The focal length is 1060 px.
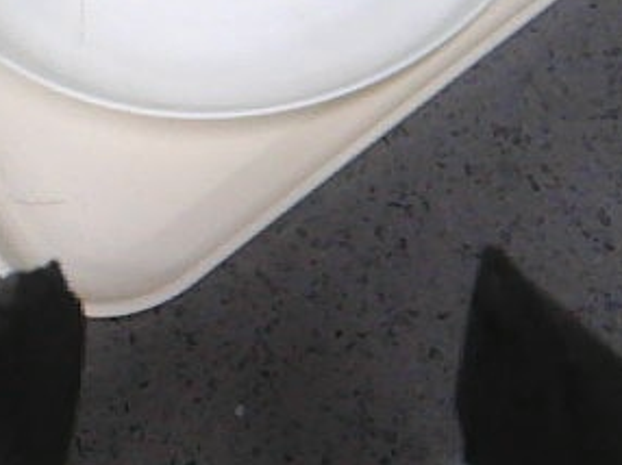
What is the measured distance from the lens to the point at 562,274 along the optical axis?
25.9 centimetres

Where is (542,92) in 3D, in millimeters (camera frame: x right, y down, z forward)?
(59, -36, 270)

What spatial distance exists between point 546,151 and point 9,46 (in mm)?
138

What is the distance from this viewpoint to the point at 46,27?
275 millimetres

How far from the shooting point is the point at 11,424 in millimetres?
101

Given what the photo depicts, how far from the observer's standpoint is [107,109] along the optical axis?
0.271 meters

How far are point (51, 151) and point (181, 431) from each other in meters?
0.077

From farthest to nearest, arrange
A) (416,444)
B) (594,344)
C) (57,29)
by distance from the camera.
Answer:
(57,29)
(416,444)
(594,344)

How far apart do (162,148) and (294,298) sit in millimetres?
51

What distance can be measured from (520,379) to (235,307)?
0.525 feet

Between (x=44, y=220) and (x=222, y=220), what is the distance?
0.147 ft

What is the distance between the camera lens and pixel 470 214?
263 mm

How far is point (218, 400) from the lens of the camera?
0.255 meters

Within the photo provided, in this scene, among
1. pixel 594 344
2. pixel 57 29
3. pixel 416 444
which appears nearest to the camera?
pixel 594 344

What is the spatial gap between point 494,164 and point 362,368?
0.197 feet

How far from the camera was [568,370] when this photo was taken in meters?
0.097

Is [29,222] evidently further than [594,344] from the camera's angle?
Yes

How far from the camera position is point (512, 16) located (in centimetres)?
26.9

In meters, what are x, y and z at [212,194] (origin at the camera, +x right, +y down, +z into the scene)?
(-0.025, -0.009, 0.265)

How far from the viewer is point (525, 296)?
0.109 m

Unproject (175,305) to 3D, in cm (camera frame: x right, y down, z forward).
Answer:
(-3.3, 1.7, 26.1)

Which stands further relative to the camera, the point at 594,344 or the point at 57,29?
the point at 57,29
